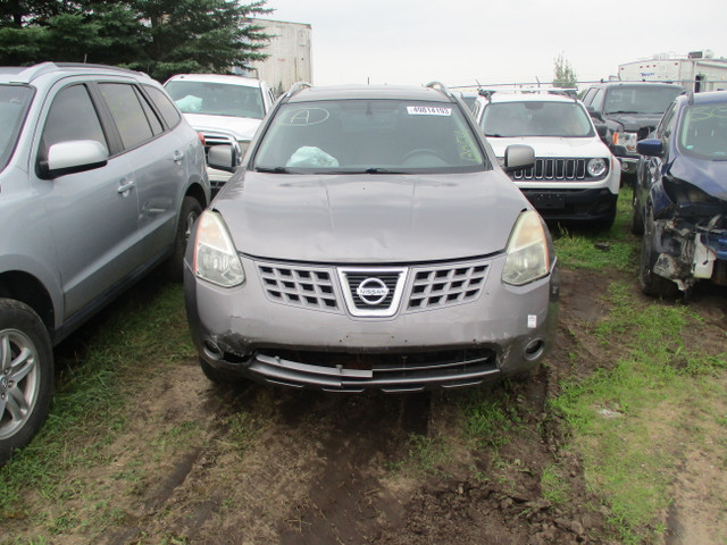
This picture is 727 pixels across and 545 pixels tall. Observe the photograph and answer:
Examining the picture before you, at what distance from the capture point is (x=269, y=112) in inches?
175

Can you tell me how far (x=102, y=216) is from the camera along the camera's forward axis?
374cm

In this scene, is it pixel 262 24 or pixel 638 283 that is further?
pixel 262 24

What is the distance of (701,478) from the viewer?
2.77 m

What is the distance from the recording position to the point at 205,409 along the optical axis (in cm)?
335

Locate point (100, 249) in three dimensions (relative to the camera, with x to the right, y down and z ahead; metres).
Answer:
(-1.55, -0.14, 3.72)

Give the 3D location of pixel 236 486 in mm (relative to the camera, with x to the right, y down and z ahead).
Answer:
(-538, 910, 2693)

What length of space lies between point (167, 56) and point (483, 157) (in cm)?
1517

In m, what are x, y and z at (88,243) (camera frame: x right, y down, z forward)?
(-1.55, -0.16, 3.56)

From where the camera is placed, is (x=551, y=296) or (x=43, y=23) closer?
(x=551, y=296)

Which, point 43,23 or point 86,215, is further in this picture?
point 43,23

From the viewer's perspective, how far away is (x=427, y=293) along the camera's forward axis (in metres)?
2.72

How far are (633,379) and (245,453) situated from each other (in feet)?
7.32

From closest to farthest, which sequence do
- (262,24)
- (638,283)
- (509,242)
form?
(509,242) < (638,283) < (262,24)

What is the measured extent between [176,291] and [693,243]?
13.0 ft

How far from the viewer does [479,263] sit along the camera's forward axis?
280 cm

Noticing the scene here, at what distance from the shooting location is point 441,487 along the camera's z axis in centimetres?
270

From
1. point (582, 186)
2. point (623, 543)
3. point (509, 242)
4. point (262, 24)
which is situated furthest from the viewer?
point (262, 24)

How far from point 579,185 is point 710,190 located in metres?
2.53

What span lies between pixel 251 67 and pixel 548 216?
586 inches

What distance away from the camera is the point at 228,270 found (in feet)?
9.43

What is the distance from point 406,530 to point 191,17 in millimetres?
17441

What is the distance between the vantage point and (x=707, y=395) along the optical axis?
11.5 feet
